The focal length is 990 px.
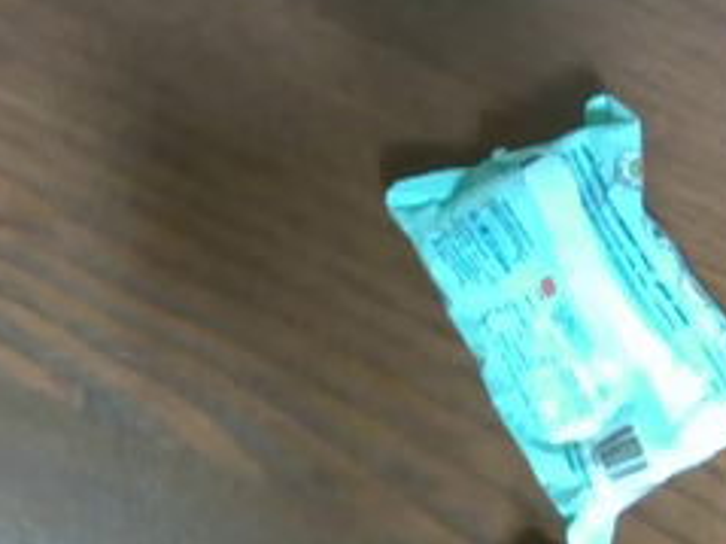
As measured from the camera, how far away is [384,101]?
322mm

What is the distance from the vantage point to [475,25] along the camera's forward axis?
13.13 inches

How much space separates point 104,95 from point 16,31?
1.34 inches

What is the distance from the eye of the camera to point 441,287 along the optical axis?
29.9 centimetres

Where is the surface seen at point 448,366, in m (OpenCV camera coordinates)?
(0.025, 0.029, 0.310)

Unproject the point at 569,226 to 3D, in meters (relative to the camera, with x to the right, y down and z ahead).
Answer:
(0.057, -0.013, 0.291)

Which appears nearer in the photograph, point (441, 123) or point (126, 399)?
point (126, 399)

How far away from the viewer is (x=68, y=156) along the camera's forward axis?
11.66 inches

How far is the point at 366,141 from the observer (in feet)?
1.043

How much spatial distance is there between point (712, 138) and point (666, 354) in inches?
3.80

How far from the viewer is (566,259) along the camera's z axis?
289 millimetres

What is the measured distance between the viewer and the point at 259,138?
310mm

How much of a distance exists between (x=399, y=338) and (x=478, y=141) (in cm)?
7.0

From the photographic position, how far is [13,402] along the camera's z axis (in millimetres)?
279

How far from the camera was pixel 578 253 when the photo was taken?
289mm

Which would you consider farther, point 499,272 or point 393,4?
point 393,4

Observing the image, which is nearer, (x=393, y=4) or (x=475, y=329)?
(x=475, y=329)

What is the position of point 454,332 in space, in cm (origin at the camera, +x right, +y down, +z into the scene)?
(2.7, 1.9, 31.2)

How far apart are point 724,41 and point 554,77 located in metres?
0.062

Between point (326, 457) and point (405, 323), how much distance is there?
0.048m
